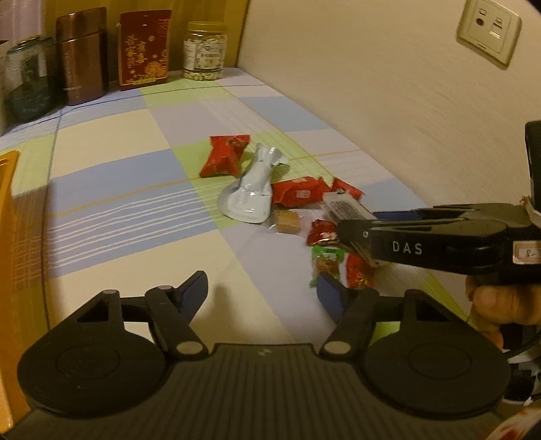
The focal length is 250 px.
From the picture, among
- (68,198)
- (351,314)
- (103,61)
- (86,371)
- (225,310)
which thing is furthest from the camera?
(103,61)

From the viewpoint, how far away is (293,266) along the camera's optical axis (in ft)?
0.719

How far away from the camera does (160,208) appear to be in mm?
237

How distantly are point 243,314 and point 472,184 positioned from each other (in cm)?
34.2

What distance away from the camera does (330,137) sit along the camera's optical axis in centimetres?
41.5

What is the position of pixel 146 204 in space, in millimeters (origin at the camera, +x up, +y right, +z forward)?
(9, -118, 237)

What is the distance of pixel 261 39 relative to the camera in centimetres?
52.9

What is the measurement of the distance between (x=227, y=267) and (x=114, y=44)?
0.534 m

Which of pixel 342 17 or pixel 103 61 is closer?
pixel 342 17

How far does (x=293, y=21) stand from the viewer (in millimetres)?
426

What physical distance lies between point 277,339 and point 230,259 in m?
0.079

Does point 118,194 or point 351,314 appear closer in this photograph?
point 351,314

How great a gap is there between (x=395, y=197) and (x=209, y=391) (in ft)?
1.167

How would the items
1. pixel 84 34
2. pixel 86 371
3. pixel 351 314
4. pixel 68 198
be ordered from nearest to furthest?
pixel 86 371 < pixel 351 314 < pixel 68 198 < pixel 84 34

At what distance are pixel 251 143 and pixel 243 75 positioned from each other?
354 millimetres

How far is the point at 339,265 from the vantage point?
21.5 cm

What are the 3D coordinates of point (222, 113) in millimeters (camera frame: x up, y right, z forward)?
(173, -71, 407)

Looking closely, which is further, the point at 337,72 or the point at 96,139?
the point at 337,72

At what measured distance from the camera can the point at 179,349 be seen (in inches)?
2.33

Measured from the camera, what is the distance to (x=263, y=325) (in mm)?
176

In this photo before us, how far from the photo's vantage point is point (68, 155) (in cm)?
26.6

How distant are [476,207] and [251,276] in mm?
210

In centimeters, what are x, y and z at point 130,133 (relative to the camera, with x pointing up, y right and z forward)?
(11.8, -19.6, 32.3)
